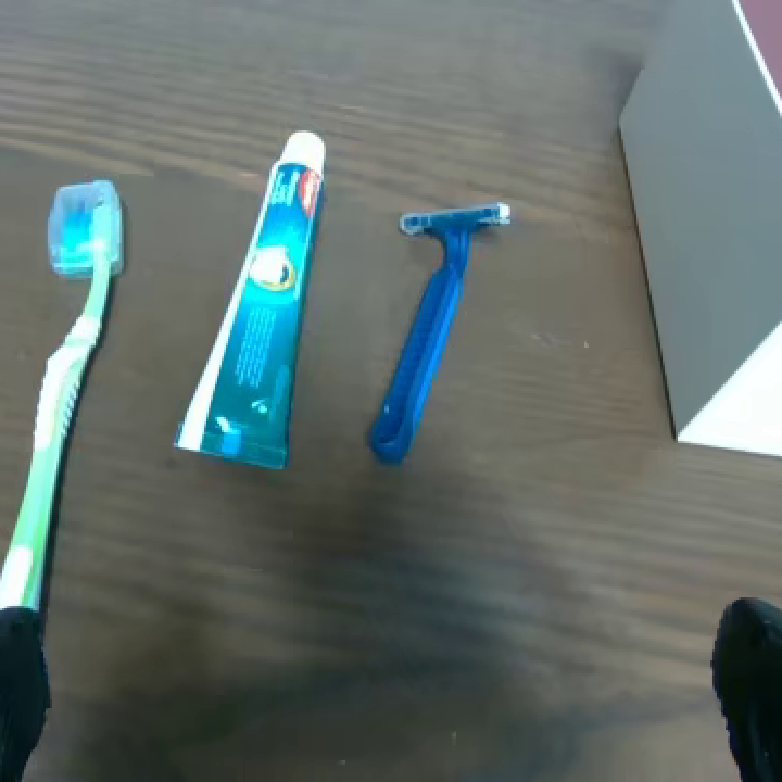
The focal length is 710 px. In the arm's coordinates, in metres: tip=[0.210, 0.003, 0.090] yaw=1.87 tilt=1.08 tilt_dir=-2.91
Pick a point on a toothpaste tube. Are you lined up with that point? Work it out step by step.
Toothpaste tube: pixel (235, 426)
Where the gripper would land if lowered straight down: (308, 758)
Offset right in the image ≈ -0.029 m
Offset up in the image ≈ 0.090 m
Image right, in the arm's axes = (cos(yaw), sin(yaw)) = (cos(1.87), sin(1.87)) = (-0.295, 0.956)
Image up, in the arm's axes = (-sin(yaw), cos(yaw)) = (-0.956, -0.295)
Move = offset right × image right + offset up × image up = -0.029 × (-0.295, 0.956) + 0.090 × (-0.956, -0.295) = (-0.077, -0.054) m
Goal = tip + move = (0.210, 0.003) + (-0.077, -0.054) = (0.133, -0.051) m
Distance to move = √((-0.077)² + (-0.054)²) = 0.094 m
Lined up (within 0.02 m)? 0.094 ≥ 0.02, so no
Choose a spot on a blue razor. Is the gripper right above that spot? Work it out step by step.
Blue razor: pixel (452, 224)
Where the gripper would land if lowered straight down: (308, 758)
Offset right in the image ≈ 0.046 m
Offset up in the image ≈ 0.194 m
Image right, in the arm's axes = (cos(yaw), sin(yaw)) = (cos(1.87), sin(1.87)) = (-0.295, 0.956)
Image up, in the arm's axes = (-sin(yaw), cos(yaw)) = (-0.956, -0.295)
Move = offset right × image right + offset up × image up = 0.046 × (-0.295, 0.956) + 0.194 × (-0.956, -0.295) = (-0.199, -0.013) m
Goal = tip + move = (0.210, 0.003) + (-0.199, -0.013) = (0.011, -0.010) m
Distance to move = √((-0.199)² + (-0.013)²) = 0.199 m
Lined up (within 0.02 m)? 0.199 ≥ 0.02, so no
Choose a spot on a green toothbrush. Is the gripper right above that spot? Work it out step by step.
Green toothbrush: pixel (85, 216)
Where the gripper would land if lowered straight down: (308, 758)
Offset right in the image ≈ -0.092 m
Offset up in the image ≈ 0.172 m
Image right, in the arm's axes = (cos(yaw), sin(yaw)) = (cos(1.87), sin(1.87)) = (-0.295, 0.956)
Image up, in the arm's axes = (-sin(yaw), cos(yaw)) = (-0.956, -0.295)
Move = offset right × image right + offset up × image up = -0.092 × (-0.295, 0.956) + 0.172 × (-0.956, -0.295) = (-0.137, -0.139) m
Goal = tip + move = (0.210, 0.003) + (-0.137, -0.139) = (0.073, -0.136) m
Distance to move = √((-0.137)² + (-0.139)²) = 0.195 m
Lined up (within 0.02 m)? 0.195 ≥ 0.02, so no
